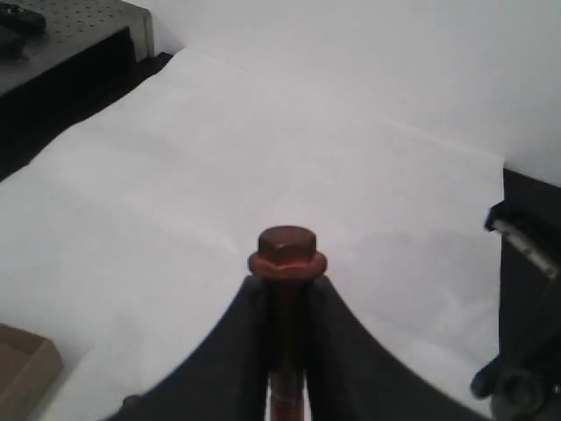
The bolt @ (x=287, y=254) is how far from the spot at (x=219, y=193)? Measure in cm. Approximately 45.4 cm.
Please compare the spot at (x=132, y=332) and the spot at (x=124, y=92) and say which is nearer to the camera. The spot at (x=132, y=332).
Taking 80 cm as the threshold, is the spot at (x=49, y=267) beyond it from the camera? No.
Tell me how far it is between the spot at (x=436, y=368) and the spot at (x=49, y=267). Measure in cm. Approximately 40.2 cm.
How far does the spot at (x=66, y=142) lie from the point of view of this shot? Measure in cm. Approximately 57.7 cm.
